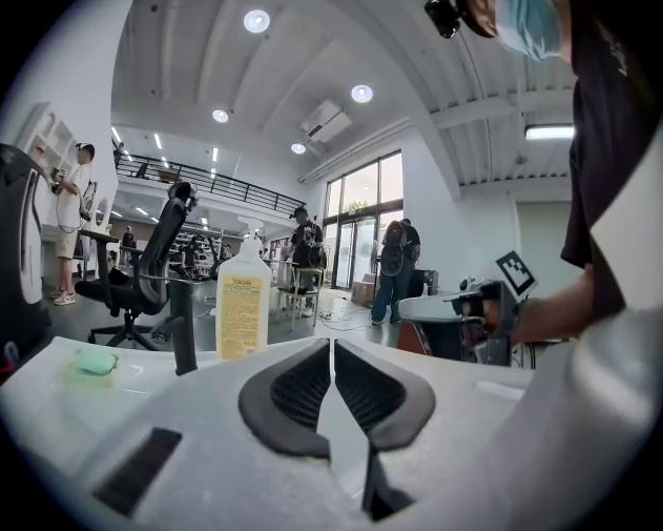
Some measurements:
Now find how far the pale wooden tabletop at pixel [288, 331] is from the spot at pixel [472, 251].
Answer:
No pale wooden tabletop visible.
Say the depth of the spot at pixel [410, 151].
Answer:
3.50 m.
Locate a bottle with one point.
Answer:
[244, 306]
